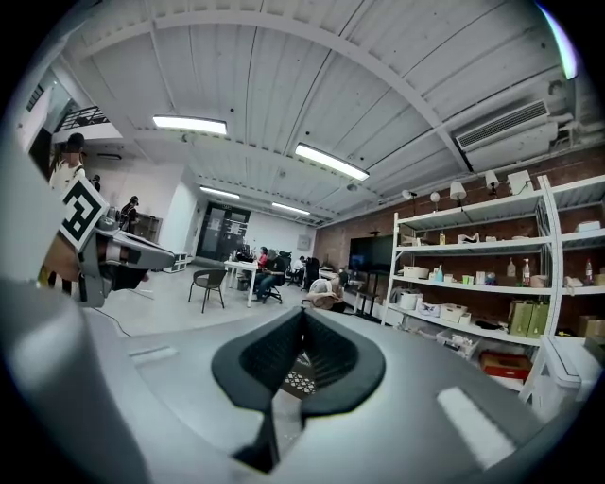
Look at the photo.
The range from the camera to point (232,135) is 199.9 cm.
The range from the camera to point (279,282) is 296.1 cm.
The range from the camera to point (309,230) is 569.3 cm.
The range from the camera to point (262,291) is 263.2 cm.
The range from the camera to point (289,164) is 247.5 cm.
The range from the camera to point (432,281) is 132.2 cm.
